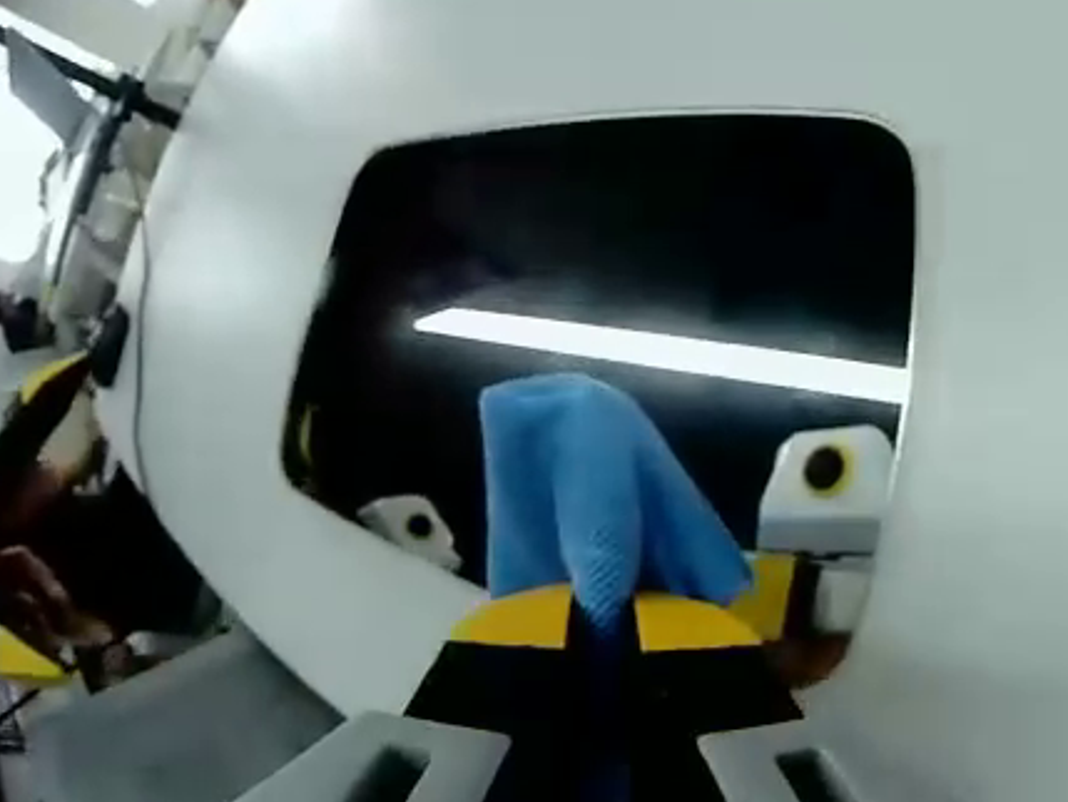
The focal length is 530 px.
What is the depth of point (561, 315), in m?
0.158
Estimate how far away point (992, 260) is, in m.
0.108
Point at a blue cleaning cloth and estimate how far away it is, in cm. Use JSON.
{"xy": [596, 509], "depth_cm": 11.0}
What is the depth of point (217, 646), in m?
0.205
